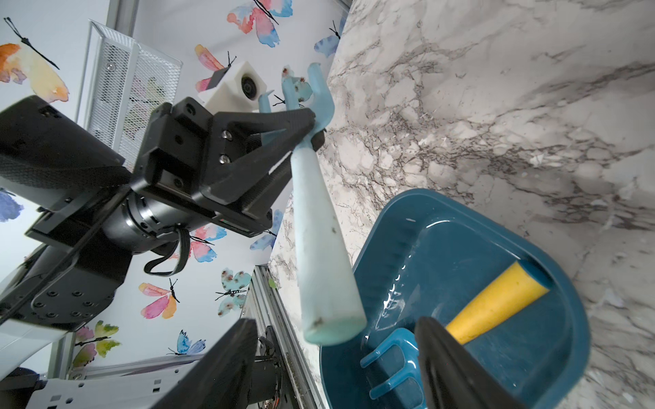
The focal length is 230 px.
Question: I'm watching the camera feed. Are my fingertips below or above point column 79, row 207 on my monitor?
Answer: below

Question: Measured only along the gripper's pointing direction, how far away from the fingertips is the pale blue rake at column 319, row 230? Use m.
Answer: 0.025

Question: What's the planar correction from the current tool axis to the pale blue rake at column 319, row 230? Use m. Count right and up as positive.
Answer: -0.009, 0.032

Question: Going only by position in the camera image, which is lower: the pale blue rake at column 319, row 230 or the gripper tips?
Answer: the gripper tips

